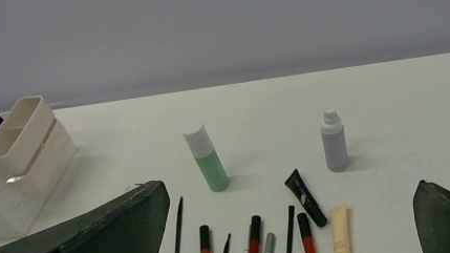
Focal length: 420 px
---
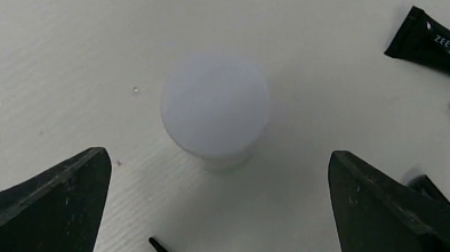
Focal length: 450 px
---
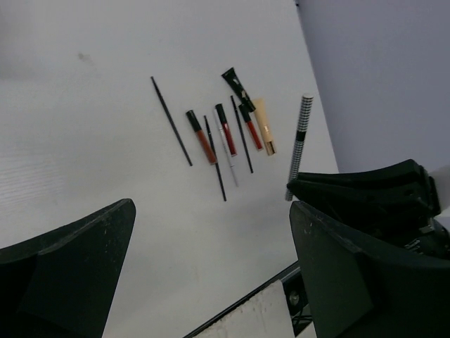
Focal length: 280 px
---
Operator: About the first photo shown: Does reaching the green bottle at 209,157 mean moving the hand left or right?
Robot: My answer: left.
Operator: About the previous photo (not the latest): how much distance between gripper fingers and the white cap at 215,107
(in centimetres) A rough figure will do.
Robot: Something like 4 centimeters.
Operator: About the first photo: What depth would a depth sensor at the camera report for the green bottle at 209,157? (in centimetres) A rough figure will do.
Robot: That's 57 centimeters.
